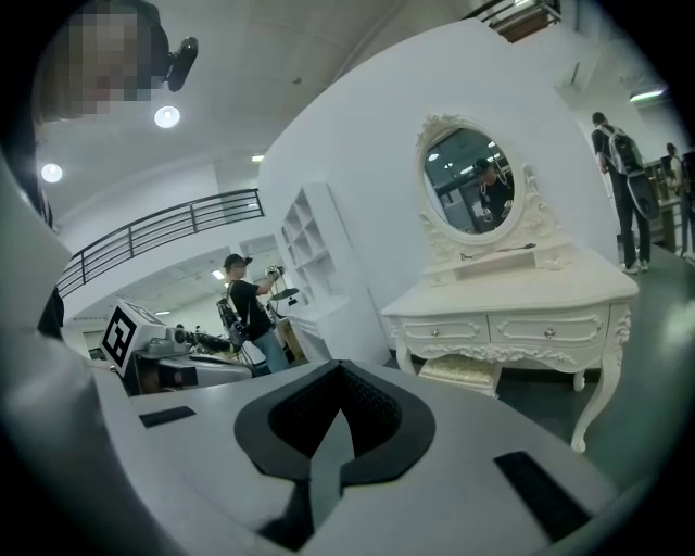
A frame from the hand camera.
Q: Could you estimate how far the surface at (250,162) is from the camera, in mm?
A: I'd say 3458 millimeters.
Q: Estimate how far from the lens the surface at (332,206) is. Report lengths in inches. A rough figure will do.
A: Around 57 inches.
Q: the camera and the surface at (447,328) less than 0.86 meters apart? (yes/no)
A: Yes.
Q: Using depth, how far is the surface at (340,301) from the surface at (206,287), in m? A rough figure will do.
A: My estimate is 3.75 meters.
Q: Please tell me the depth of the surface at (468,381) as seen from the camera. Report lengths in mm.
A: Somewhere near 538 millimeters.
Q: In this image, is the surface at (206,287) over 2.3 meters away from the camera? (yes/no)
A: Yes.
